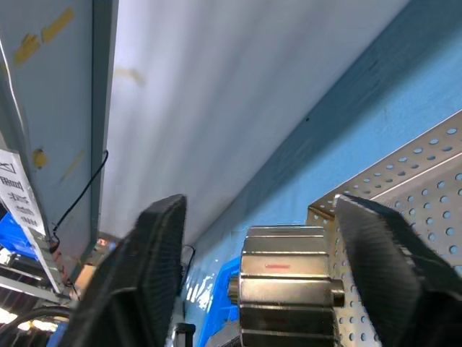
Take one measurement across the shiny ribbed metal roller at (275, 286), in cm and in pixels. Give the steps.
Actual span ≈ 3.7 cm
Opposite edges: (228, 286), (342, 286)
Span in the image = 342 - 228 = 114 px
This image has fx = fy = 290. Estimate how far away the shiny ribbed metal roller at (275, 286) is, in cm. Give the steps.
Distance = focal length * actual span / span in the image = 290 * 3.7 / 114 = 9.4 cm
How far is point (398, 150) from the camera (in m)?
0.276
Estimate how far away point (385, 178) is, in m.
0.299
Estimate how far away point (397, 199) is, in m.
0.278
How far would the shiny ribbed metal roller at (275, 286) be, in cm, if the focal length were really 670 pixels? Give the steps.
Distance = focal length * actual span / span in the image = 670 * 3.7 / 114 = 21.7 cm
